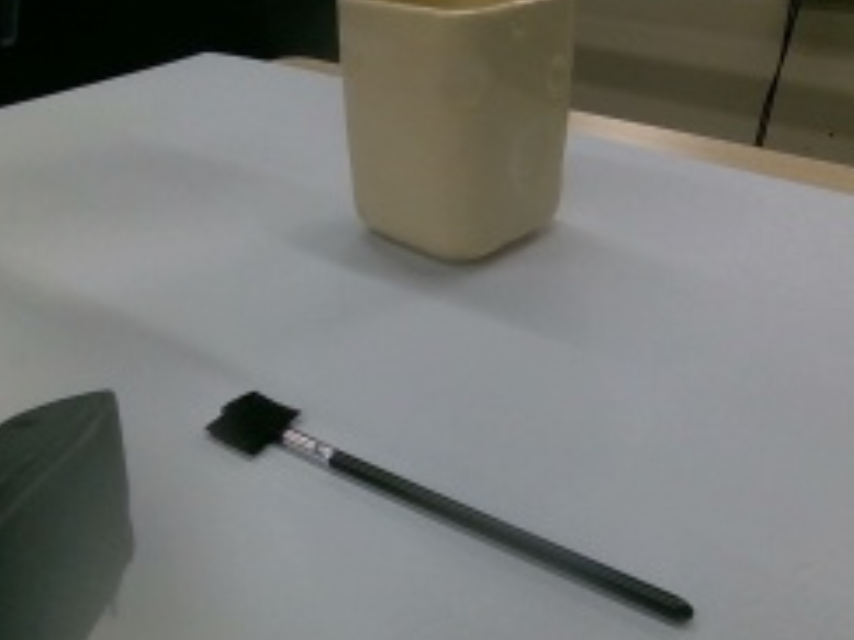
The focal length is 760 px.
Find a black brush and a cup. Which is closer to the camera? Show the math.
Black brush: at (253, 424), depth ≈ 26.1 cm
Cup: at (456, 36), depth ≈ 28.9 cm
Depths: 26.1 < 28.9
Closer: black brush
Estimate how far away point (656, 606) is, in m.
0.20
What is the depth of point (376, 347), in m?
0.30
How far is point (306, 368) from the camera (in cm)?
29.1
